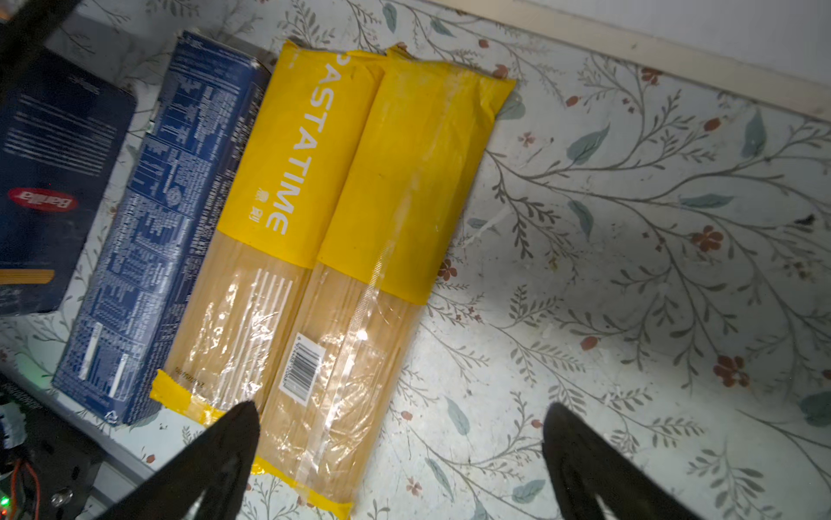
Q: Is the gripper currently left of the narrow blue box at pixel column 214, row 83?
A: no
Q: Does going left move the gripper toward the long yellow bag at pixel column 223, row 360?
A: yes
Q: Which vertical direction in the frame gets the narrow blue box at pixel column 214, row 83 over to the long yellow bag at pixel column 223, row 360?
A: down
